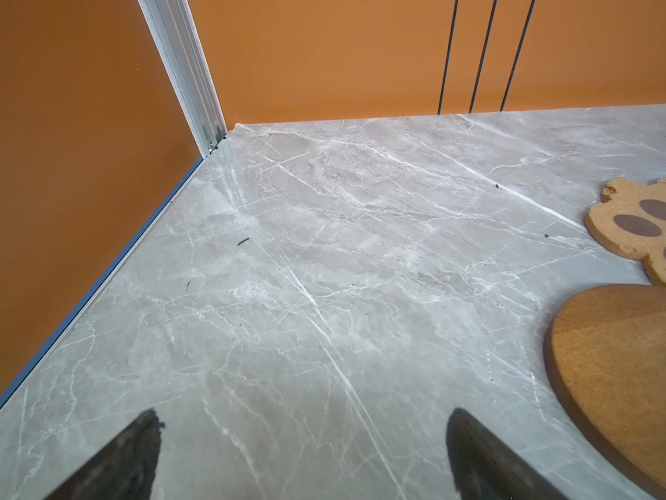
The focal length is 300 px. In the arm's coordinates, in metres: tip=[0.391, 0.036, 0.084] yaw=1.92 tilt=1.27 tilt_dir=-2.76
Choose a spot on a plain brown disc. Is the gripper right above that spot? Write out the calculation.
Plain brown disc: at (640, 345)
Going straight down, the gripper lands at: (320, 483)
Gap right in the picture ≈ 0.170 m
Gap up in the picture ≈ 0.046 m
Picture right, in the arm's axes = (cos(yaw), sin(yaw)) = (cos(1.92), sin(1.92)) = (-0.342, 0.940)
Picture up, in the arm's axes = (-sin(yaw), cos(yaw)) = (-0.940, -0.342)
Move = gap right * picture right + gap up * picture up = 0.170 * (-0.342, 0.940) + 0.046 * (-0.940, -0.342) = (-0.101, 0.144) m
New position = tip + move = (0.391, 0.036) + (-0.101, 0.144) = (0.290, 0.180) m
Length of the move = sqrt((-0.101)^2 + 0.144^2) = 0.176 m
Lined up (within 0.02 m)? 0.176 >= 0.02, so no
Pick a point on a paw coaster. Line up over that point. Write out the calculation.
Paw coaster: at (631, 226)
Going straight down, the gripper lands at: (320, 483)
Gap right in the picture ≈ 0.224 m
Gap up in the picture ≈ 0.125 m
Picture right, in the arm's axes = (cos(yaw), sin(yaw)) = (cos(1.92), sin(1.92)) = (-0.342, 0.940)
Picture up, in the arm's axes = (-sin(yaw), cos(yaw)) = (-0.940, -0.342)
Move = gap right * picture right + gap up * picture up = 0.224 * (-0.342, 0.940) + 0.125 * (-0.940, -0.342) = (-0.194, 0.168) m
New position = tip + move = (0.391, 0.036) + (-0.194, 0.168) = (0.197, 0.204) m
Length of the move = sqrt((-0.194)^2 + 0.168^2) = 0.257 m
Lined up before moving (within 0.02 m)? 0.257 >= 0.02, so no
